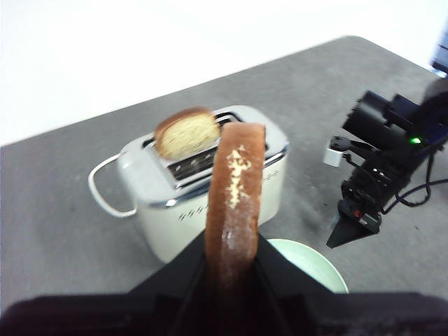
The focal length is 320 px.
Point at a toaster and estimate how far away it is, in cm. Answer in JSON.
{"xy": [169, 190], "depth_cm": 42.5}
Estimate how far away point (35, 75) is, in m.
0.701
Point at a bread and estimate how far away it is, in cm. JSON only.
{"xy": [190, 131], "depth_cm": 48.0}
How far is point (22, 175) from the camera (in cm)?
69.9
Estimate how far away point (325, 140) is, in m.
0.773
